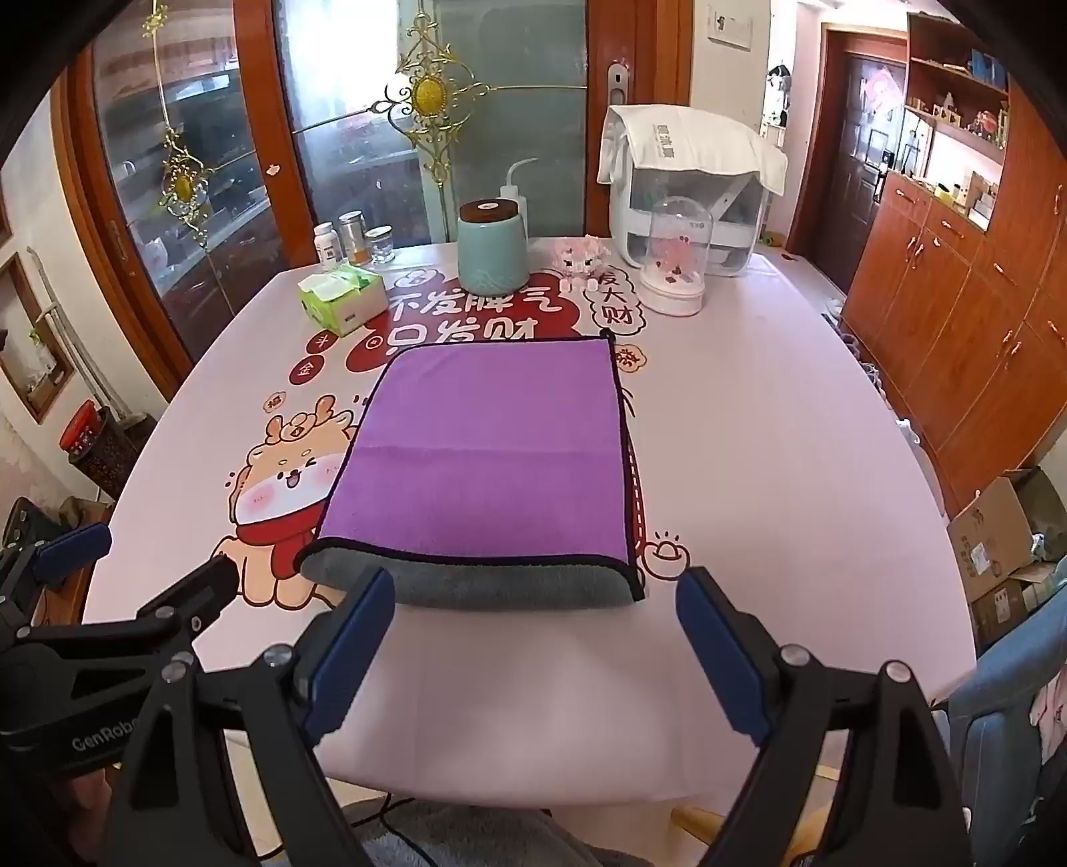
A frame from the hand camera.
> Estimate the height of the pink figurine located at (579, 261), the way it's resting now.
Approx. 75 mm
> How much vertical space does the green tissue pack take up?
Approx. 69 mm
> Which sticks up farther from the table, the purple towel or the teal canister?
The teal canister
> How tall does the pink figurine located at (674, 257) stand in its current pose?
Approx. 106 mm
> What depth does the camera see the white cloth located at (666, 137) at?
Approx. 450 mm
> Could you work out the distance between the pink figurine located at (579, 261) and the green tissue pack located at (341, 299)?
Approx. 359 mm
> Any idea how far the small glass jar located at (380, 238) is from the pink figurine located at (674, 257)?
Approx. 550 mm
